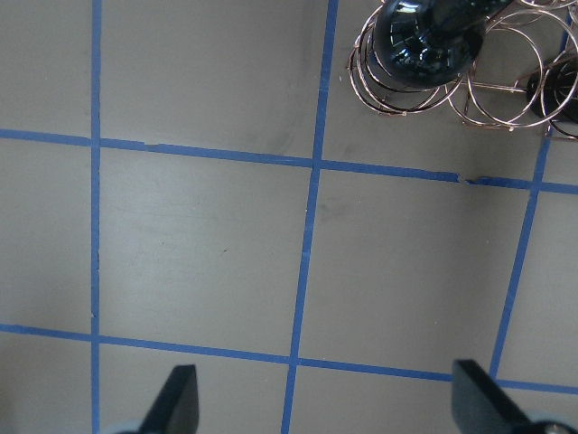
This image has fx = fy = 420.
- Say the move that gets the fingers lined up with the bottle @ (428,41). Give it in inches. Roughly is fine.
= 3 right and 6 up
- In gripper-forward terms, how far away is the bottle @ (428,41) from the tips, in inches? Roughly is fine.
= 4
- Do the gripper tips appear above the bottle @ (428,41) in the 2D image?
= no
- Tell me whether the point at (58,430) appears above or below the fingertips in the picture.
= below
